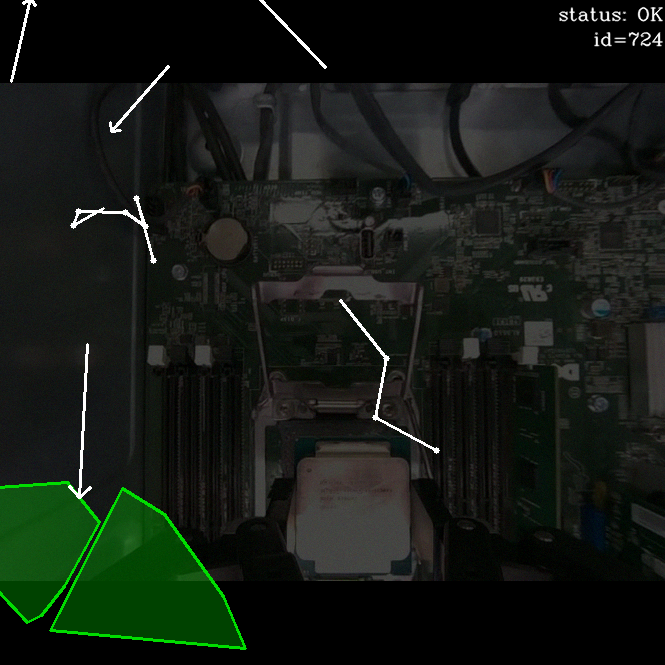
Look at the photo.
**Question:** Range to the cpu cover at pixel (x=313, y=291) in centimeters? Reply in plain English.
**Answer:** The cpu cover at pixel (x=313, y=291) lies at roughly 14.8 cm from the camera.

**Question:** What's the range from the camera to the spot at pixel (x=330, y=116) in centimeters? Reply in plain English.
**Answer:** The camera is separated from the spot at pixel (x=330, y=116) by 21.2 cm.

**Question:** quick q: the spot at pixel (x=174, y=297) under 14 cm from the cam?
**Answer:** no

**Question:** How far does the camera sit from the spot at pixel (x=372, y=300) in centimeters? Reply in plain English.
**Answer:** From where the picture was taken, the spot at pixel (x=372, y=300) is about 19.3 cm away.

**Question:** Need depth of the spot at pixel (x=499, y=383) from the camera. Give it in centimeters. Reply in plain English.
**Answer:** Seen from the camera, the spot at pixel (x=499, y=383) lies at a depth of 18.5 cm.

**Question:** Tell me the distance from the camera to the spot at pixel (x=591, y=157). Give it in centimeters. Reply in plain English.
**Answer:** The spot at pixel (x=591, y=157) appears at a camera distance of 20.4 cm.

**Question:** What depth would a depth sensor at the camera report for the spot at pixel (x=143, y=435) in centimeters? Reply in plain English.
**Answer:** Along the camera's viewing axis, the spot at pixel (x=143, y=435) is 19.1 cm out.

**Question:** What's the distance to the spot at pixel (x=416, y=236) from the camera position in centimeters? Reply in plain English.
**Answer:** The camera is separated from the spot at pixel (x=416, y=236) by 19.4 cm.

